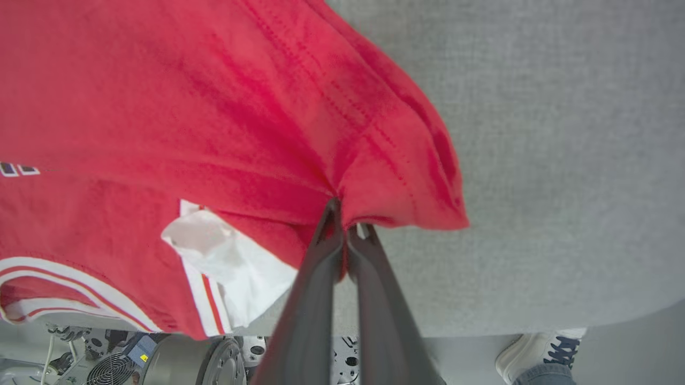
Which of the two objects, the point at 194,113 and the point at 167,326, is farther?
the point at 167,326

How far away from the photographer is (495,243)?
0.480ft

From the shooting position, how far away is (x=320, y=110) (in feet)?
0.370

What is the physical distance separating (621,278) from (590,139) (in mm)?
100

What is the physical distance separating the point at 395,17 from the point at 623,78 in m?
0.111

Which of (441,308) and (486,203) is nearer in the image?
(486,203)

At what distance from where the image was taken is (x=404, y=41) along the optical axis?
0.361 ft

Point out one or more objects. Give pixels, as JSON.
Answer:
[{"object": "hem", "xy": [398, 176]}]

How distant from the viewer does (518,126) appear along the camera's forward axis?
12.2 cm

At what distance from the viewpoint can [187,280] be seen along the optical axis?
0.513ft

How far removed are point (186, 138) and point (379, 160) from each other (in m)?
0.091

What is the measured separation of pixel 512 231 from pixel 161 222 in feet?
0.639

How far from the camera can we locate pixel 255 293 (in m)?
0.151

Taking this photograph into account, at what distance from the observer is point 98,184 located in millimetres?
140

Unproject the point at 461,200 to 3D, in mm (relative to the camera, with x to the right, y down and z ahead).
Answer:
(59, 6, 128)

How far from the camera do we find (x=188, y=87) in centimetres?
11.6

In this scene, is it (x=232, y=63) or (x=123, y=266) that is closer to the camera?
(x=232, y=63)

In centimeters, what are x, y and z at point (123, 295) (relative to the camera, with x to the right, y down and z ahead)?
(-14.9, 7.3, 17.2)
